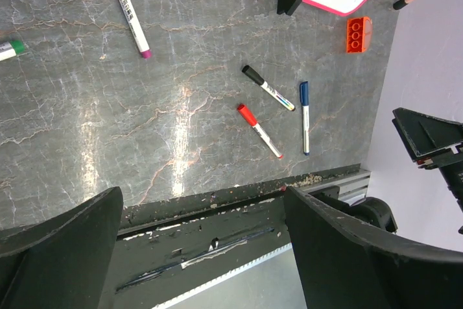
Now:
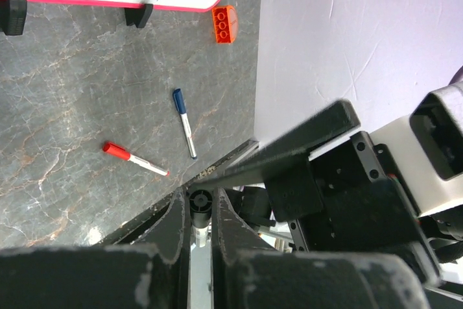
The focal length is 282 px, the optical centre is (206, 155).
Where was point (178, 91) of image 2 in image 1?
[305, 83]
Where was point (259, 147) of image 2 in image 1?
[371, 177]
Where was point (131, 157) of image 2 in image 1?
[257, 125]
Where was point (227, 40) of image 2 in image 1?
[358, 50]
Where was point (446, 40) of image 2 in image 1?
out of view
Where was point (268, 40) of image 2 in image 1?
[398, 65]
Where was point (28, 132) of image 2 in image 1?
[193, 71]
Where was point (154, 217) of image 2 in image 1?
[259, 198]
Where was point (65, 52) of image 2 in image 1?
[231, 20]
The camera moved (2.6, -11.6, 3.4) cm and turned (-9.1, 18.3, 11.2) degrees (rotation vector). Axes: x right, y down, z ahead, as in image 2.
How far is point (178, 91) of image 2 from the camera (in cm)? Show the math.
Same point in image 1: (305, 83)
Lens distortion: small
With the camera's turn undone = (305, 83) rotated by (9.1, -18.3, -11.2) degrees = (194, 28)
Parallax in y = 28 − 91 = -63 px
Pixels from centre = 28 − 155 = -127 px
Depth = (focal length × move down − pixels from centre × move ahead) ÷ parallax = (282 × (-11.6) − (-127) × 3.4) ÷ (-63) = (-3271.2 − (-431.8)) ÷ (-63) = -2839.4 ÷ (-63) = 45.1 cm
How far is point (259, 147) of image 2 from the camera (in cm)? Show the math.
Same point in image 1: (371, 177)
Lens distortion: small
With the camera's turn undone = (371, 177) rotated by (9.1, -18.3, -11.2) degrees = (264, 111)
Parallax in y = 111 − 147 = -36 px
Pixels from centre = 111 − 155 = -44 px
Depth = (focal length × move down − pixels from centre × move ahead) ÷ parallax = (282 × (-11.6) − (-44) × 3.4) ÷ (-36) = (-3271.2 − (-149.6)) ÷ (-36) = -3121.6 ÷ (-36) = 86.7 cm
